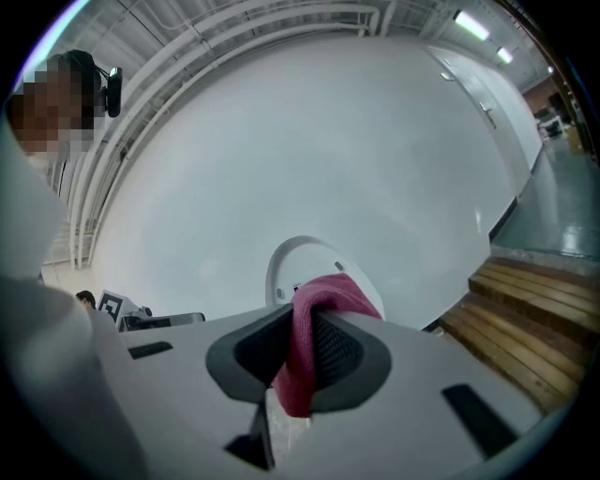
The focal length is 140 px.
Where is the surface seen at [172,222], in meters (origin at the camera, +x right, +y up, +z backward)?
(-0.886, 0.105, -0.782)

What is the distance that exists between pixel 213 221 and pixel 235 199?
7.66 inches

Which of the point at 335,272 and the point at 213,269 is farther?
the point at 213,269

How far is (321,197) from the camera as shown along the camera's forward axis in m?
0.680

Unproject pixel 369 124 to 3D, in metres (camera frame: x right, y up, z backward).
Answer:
(0.397, 0.650, -0.629)

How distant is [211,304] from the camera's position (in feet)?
2.553

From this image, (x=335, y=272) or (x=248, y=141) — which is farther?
(x=248, y=141)

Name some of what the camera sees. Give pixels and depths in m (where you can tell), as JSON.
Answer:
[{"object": "lid", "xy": [305, 265], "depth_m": 0.556}, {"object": "pink cloth", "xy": [309, 329]}]

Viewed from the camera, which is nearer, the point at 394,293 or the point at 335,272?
the point at 335,272

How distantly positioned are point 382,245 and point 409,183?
376 mm

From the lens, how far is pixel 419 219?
63.0 cm

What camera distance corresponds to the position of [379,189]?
64.8cm

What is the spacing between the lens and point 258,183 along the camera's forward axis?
70.8 cm

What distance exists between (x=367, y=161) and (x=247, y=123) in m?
0.751

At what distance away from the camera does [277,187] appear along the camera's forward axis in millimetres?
699

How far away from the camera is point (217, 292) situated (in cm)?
76.7

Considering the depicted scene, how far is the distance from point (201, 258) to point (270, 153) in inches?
29.41

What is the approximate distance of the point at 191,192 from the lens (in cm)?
75.4
